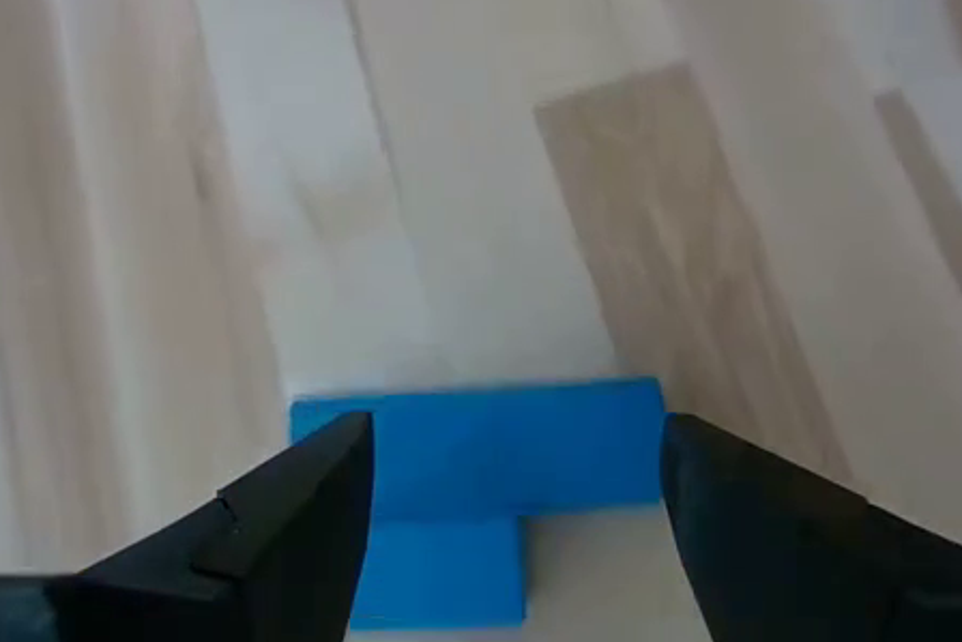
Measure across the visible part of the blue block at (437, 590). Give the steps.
Actual span: about 2.3 cm
Edges: (436, 523), (438, 629)
Span in the image = sqrt((438 - 436)^2 + (629 - 523)^2) = 106 px
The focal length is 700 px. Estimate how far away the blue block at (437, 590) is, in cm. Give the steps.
Distance = focal length * actual span / span in the image = 700 * 2.3 / 106 = 15.2 cm
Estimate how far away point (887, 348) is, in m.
0.18
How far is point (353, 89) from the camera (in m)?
0.20
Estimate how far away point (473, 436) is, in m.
0.17
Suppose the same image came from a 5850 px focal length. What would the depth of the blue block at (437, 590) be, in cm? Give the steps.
Distance = focal length * actual span / span in the image = 5850 * 2.3 / 106 = 126.9 cm
